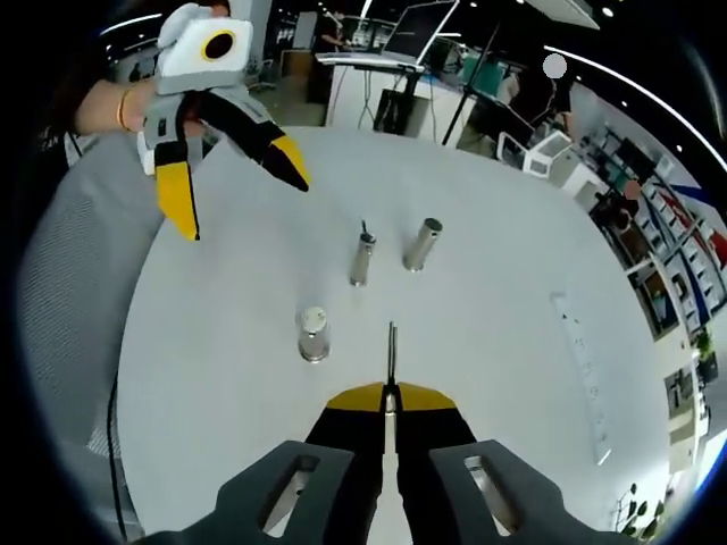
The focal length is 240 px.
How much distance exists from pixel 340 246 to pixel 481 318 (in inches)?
7.07

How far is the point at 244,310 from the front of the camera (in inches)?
7.86

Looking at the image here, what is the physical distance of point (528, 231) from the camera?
0.398m

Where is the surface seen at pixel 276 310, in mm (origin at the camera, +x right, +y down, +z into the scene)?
(-94, 31, 208)

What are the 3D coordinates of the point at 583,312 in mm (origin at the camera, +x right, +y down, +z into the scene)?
(367, 64, 310)

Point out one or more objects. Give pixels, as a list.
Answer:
- held cotter pin (392, 350)

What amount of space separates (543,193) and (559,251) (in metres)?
0.278

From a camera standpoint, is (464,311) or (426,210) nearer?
(464,311)

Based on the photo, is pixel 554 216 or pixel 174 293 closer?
pixel 174 293

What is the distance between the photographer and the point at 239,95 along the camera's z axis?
132mm

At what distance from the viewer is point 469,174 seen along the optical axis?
46.6cm

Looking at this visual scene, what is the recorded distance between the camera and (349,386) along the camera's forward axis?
0.185 meters

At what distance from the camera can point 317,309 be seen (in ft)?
0.492

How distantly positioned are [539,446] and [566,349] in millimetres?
151

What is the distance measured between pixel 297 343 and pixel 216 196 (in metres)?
0.246

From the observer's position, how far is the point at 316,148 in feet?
1.274

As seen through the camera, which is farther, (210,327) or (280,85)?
(280,85)

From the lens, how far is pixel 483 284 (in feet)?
0.936
